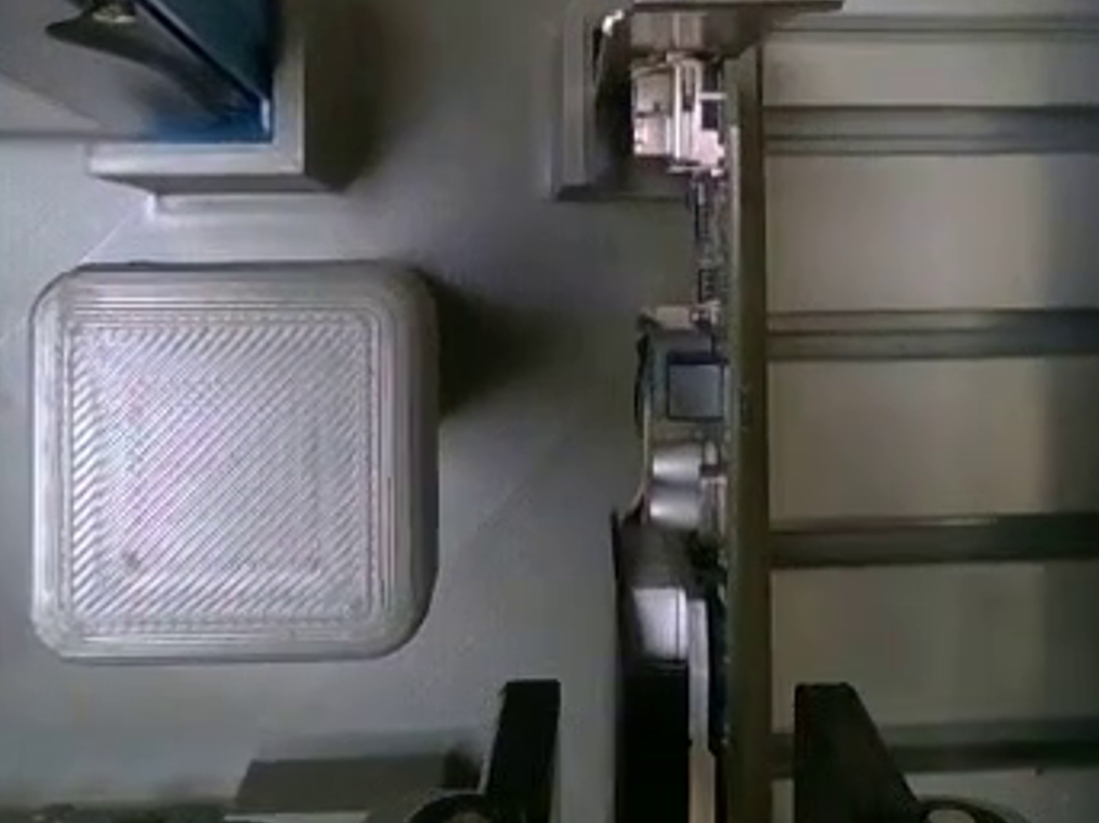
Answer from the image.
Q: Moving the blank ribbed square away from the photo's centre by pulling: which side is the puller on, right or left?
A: left
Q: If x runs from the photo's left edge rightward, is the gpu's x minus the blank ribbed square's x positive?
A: yes
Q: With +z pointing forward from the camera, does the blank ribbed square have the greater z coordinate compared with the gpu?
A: no
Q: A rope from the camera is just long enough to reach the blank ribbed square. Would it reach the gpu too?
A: no
